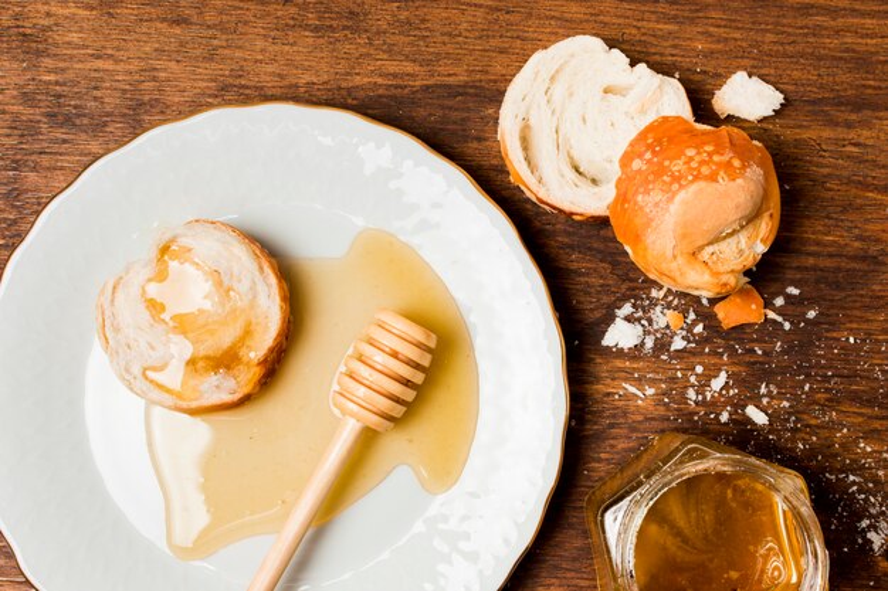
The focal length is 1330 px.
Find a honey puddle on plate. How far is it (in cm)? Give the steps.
Location: (300, 417)
Edge pixels: (169, 530), (450, 298)
Size in pixels = √((450 − 169)² + (530 − 298)²) = 364 px
Real size ≈ 13.0 cm
Depth = focal length × real size ÷ size in pixels = 1330 × 13.0 ÷ 364 = 47.5 cm
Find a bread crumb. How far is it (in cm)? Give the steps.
Location: (746, 98)
Edge pixels: (712, 98), (782, 98)
Size in pixels = 782 − 712 = 70 px
Real size ≈ 2.5 cm
Depth = focal length × real size ÷ size in pixels = 1330 × 2.5 ÷ 70 = 47.5 cm
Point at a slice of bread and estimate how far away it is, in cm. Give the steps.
Location: (196, 319)
Edge pixels: (119, 377), (273, 260)
Size in pixels = √((273 − 119)² + (377 − 260)²) = 193 px
Real size ≈ 6.6 cm
Depth = focal length × real size ÷ size in pixels = 1330 × 6.6 ÷ 193 = 45.5 cm
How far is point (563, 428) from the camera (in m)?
0.465
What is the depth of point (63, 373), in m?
0.469
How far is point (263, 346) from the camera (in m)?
0.456
